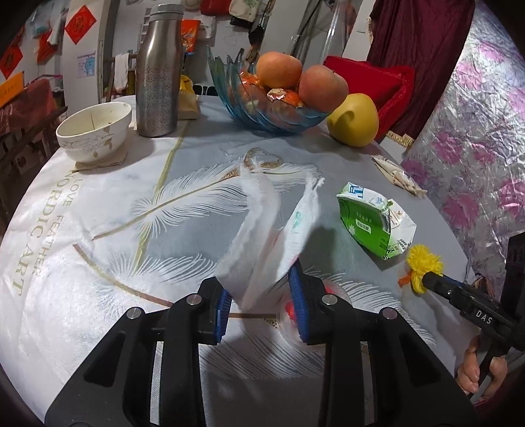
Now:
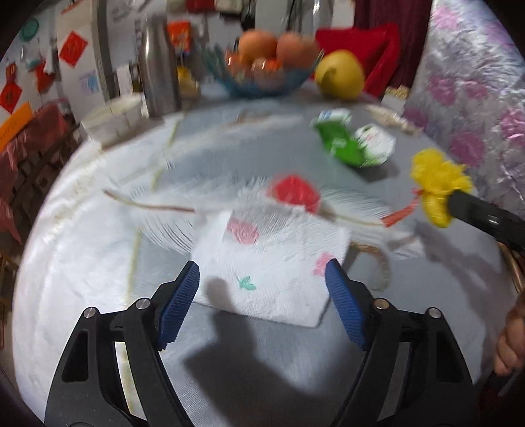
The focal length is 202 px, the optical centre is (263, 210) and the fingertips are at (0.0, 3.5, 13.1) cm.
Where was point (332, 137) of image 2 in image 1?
[356, 215]
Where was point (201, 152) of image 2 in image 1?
[200, 212]
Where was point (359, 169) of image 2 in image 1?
[378, 259]
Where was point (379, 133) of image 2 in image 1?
[401, 212]
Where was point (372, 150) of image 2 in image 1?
[393, 236]
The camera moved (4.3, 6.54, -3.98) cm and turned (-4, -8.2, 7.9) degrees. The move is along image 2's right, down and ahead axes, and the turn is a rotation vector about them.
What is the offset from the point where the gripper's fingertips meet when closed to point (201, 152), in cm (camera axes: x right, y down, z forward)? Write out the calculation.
In image 1: (200, 212)
Lens distortion: too large to triangulate
Estimated depth ≈ 23.0 cm
Right of the camera ≈ -7.5 cm
Down from the camera ≈ -7.0 cm
Offset = (right, down, depth) - fingertips = (-7.5, -7.0, 23.0) - (0.0, 3.5, 13.1) = (-7.5, -10.5, 9.9) cm
Between the fingers? no
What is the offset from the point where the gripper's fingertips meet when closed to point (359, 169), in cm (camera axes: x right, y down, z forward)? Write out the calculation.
In image 1: (378, 259)
Lens distortion: too large to triangulate
Estimated depth ≈ 22.6 cm
Right of the camera ≈ 11.9 cm
Down from the camera ≈ -5.0 cm
Offset = (right, down, depth) - fingertips = (11.9, -5.0, 22.6) - (0.0, 3.5, 13.1) = (11.9, -8.5, 9.5) cm
Between the fingers? no
